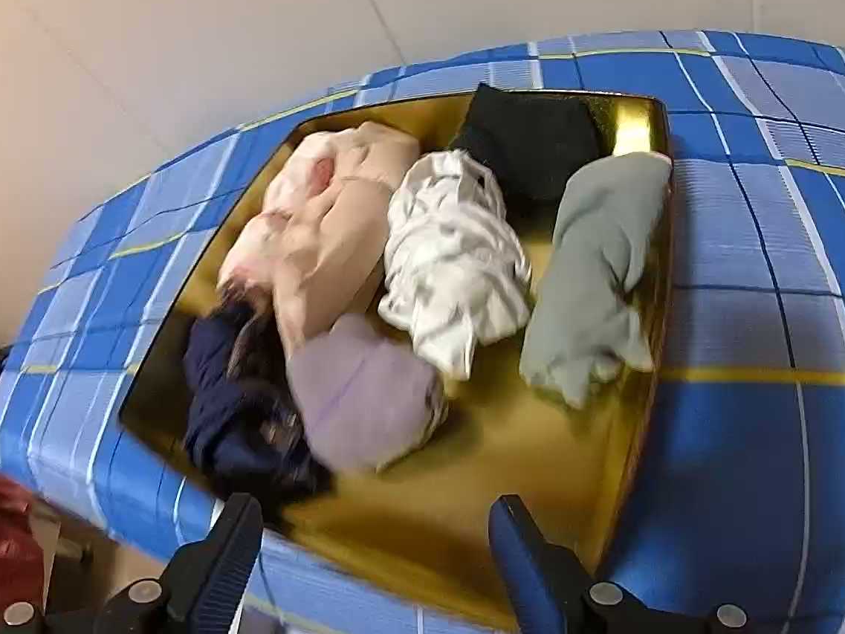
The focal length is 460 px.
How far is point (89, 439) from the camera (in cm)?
35.4
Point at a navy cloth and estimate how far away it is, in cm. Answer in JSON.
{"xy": [242, 436], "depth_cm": 23.3}
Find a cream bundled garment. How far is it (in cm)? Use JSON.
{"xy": [457, 268], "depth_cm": 18.0}
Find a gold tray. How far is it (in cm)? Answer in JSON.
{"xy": [407, 530], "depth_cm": 20.7}
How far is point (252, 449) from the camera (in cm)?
23.1
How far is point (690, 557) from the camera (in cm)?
14.0
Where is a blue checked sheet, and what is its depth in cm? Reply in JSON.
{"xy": [746, 519], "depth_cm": 13.3}
